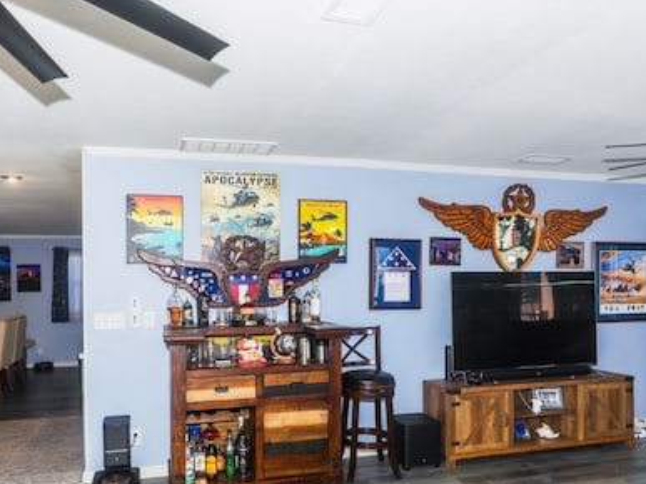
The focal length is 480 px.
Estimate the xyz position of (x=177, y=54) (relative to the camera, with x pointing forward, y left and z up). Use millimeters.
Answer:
(2206, 661, 835)

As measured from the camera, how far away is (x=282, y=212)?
12.7 ft

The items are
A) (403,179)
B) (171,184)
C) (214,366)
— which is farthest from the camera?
(403,179)

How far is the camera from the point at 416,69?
2.45m

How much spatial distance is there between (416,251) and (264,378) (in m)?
1.83

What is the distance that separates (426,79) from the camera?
2570 mm

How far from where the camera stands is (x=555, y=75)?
2.62 meters

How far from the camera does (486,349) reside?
13.3ft

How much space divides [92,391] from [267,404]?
1.34 metres

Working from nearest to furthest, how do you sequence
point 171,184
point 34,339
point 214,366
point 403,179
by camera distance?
1. point 214,366
2. point 171,184
3. point 403,179
4. point 34,339

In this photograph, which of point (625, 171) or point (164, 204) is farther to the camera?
point (625, 171)

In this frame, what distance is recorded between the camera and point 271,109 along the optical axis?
289 centimetres

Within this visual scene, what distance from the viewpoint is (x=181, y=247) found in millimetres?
3599

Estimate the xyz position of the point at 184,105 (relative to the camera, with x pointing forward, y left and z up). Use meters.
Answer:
(2.78, 0.80, 0.77)

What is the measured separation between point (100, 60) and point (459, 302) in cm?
310

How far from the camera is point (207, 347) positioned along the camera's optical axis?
10.8 ft

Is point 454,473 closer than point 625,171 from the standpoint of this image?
Yes

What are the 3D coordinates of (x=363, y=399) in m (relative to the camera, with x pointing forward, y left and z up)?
(3.48, -0.29, -1.17)

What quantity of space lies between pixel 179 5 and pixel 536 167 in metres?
3.64

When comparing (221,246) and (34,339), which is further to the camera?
(34,339)

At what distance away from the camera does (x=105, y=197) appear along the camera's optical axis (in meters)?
3.48

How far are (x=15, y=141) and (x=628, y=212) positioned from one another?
212 inches

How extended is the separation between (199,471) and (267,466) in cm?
47
